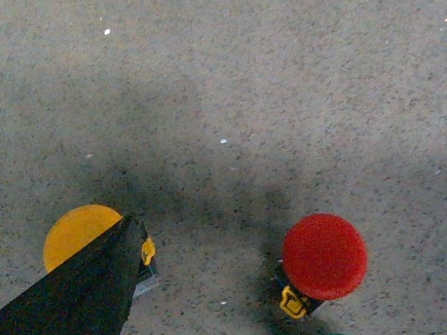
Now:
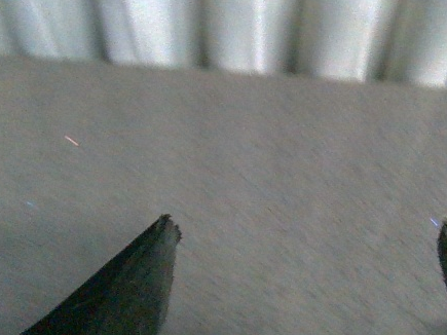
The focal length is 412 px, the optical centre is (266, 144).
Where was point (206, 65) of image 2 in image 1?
out of view
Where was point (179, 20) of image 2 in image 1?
out of view
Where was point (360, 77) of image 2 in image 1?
out of view
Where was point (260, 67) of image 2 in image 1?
out of view
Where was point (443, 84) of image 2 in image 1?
out of view
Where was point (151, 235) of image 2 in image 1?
on the gripper
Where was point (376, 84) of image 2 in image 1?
out of view
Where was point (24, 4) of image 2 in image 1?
out of view
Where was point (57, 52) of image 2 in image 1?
out of view
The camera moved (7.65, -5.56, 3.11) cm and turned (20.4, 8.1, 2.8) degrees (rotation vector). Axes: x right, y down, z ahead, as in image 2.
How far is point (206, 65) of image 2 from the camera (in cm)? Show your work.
Same point in image 1: out of view, so can't triangulate
Depth ≈ 57.0 cm
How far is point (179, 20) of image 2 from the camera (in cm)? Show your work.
Same point in image 1: out of view, so can't triangulate
Depth ≈ 53.0 cm
